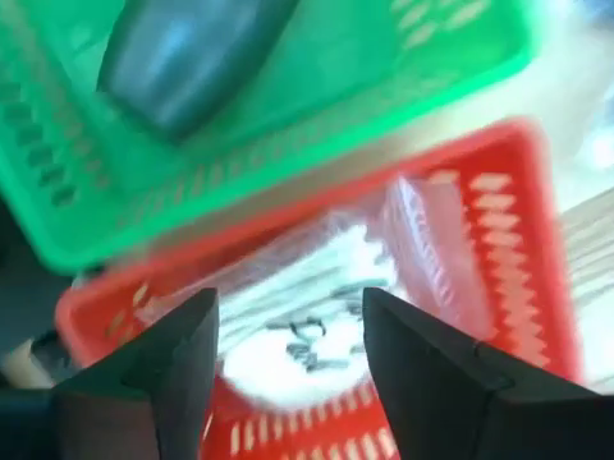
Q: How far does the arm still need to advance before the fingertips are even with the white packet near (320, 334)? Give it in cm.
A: 4
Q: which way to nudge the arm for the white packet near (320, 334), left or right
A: right
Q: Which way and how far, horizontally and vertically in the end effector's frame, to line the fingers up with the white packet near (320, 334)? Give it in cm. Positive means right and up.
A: (1, -4)
